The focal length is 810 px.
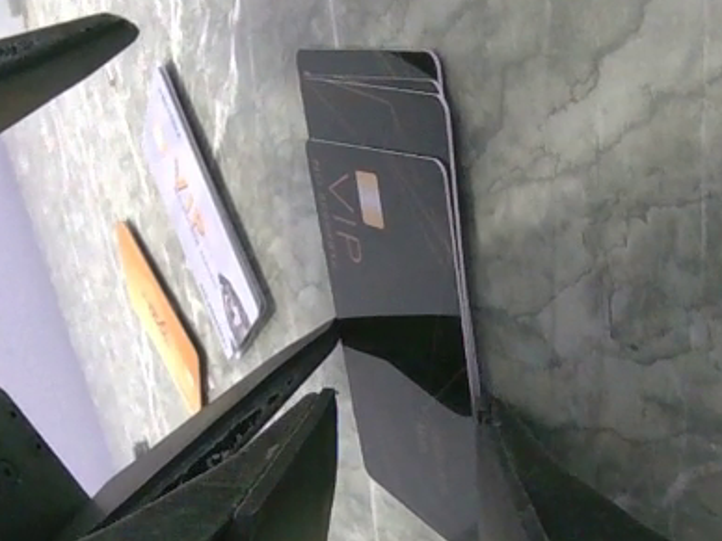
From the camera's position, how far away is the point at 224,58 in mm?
220

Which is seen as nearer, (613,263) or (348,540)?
(613,263)

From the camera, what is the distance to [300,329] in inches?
9.03

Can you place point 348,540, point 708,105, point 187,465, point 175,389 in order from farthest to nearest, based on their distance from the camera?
point 175,389
point 348,540
point 187,465
point 708,105

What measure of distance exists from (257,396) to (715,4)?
0.409 ft

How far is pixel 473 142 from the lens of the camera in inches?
5.14

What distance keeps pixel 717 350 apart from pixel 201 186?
0.609ft

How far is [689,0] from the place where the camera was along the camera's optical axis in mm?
88

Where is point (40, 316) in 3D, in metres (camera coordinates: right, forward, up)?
(-0.317, 0.832, -0.047)

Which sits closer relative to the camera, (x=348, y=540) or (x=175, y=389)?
(x=348, y=540)

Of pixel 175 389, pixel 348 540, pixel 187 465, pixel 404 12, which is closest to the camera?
pixel 404 12

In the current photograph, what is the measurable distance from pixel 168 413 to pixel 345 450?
0.256m

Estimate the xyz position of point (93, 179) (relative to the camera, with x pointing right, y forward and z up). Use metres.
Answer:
(-0.139, 0.441, 0.047)

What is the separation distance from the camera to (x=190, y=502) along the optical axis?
9.3cm

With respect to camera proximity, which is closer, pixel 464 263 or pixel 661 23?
pixel 661 23

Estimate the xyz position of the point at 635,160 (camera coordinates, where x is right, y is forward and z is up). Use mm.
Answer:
(35, 101, 14)

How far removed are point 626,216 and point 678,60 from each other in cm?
2.2

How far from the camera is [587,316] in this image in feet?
0.386

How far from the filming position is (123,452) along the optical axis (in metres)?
0.721

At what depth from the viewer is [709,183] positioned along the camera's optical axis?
92 mm

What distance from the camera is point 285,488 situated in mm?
99

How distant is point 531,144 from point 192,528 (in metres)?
0.071

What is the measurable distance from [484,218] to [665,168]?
0.041 meters
